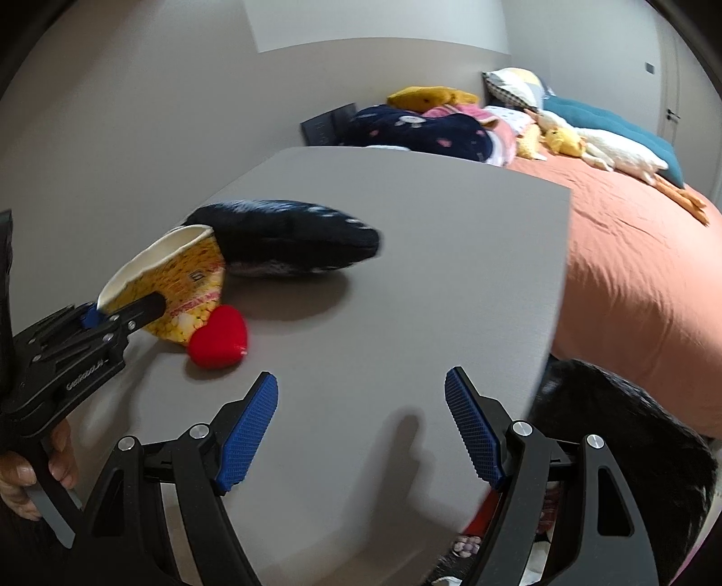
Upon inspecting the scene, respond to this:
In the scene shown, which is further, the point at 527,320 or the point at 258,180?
the point at 258,180

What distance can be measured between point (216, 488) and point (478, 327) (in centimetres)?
15.1

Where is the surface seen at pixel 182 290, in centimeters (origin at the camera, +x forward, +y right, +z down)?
(16.6, -12.6, -0.8)

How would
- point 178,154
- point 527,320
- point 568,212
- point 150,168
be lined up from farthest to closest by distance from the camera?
point 178,154 > point 150,168 > point 568,212 > point 527,320

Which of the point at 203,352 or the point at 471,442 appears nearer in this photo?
the point at 471,442

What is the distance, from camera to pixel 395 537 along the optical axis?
91 mm

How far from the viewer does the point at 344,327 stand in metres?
0.173

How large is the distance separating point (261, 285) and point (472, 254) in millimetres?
167

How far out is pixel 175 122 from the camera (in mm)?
282

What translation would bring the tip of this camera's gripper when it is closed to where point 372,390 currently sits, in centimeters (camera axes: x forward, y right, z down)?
(1.3, 0.5, 1.0)

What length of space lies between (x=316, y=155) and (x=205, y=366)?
0.367 metres

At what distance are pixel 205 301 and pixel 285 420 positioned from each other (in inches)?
4.09

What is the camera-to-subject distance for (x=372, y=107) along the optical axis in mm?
496

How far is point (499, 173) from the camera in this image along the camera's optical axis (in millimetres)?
266

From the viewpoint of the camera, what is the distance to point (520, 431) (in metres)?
0.069

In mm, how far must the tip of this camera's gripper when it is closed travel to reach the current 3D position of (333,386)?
27

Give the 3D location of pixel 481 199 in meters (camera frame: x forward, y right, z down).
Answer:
(0.236, 0.115, -0.099)

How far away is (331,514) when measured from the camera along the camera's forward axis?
103mm

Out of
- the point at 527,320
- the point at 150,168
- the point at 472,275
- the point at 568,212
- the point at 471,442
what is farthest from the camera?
the point at 150,168

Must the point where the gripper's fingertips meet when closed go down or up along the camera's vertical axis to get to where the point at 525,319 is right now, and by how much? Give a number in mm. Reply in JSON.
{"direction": "up", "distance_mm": 26}

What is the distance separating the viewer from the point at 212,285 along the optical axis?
17.8 cm

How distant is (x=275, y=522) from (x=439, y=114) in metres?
0.709

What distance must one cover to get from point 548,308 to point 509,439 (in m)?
0.118

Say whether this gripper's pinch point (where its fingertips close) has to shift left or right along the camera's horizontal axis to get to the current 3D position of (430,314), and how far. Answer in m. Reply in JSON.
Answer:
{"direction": "right", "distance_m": 0.041}

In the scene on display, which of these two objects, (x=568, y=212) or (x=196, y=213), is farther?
(x=568, y=212)

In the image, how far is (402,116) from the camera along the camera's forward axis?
0.441 m

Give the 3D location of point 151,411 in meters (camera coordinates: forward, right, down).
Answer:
(0.153, -0.160, 0.083)
